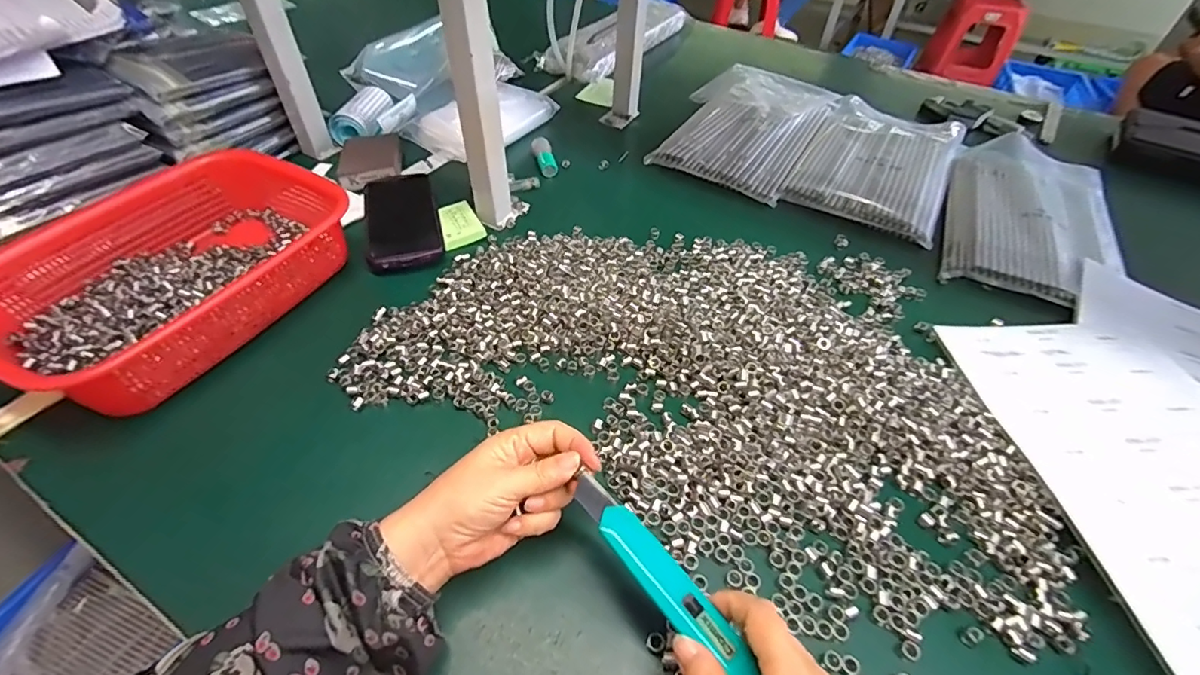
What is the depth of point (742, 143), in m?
0.757
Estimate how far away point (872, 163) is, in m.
0.717
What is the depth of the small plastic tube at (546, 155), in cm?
69.2
